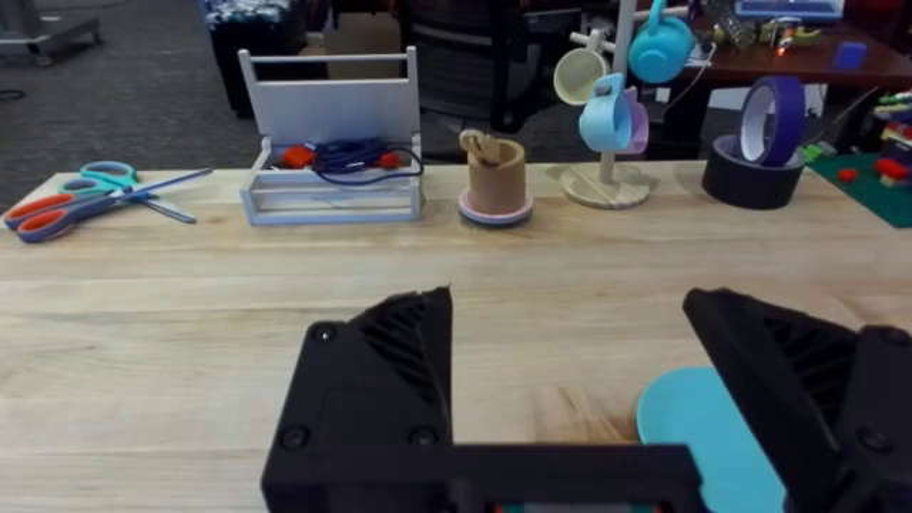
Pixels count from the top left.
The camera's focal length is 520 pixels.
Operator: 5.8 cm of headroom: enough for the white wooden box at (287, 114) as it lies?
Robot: no
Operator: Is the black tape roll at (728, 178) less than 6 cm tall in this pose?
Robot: yes
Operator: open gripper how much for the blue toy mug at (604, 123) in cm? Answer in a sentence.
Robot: From the image, the width of the blue toy mug at (604, 123) is estimated at 4.6 cm.
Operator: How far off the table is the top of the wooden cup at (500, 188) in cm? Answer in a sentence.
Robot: Measured up from the table, the highest point of the wooden cup at (500, 188) is at 7.0 cm.
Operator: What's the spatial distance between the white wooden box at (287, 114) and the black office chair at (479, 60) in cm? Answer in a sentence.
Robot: As the crow flies, the white wooden box at (287, 114) to the black office chair at (479, 60) is 140.4 cm.
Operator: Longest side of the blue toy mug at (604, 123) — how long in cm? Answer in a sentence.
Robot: The maximum extent of the blue toy mug at (604, 123) is roughly 7.1 cm.
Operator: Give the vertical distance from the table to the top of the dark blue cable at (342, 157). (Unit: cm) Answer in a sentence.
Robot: Measured up from the table, the highest point of the dark blue cable at (342, 157) is at 5.6 cm.
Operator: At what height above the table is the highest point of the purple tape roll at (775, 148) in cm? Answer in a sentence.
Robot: Measured up from the table, the highest point of the purple tape roll at (775, 148) is at 12.3 cm.
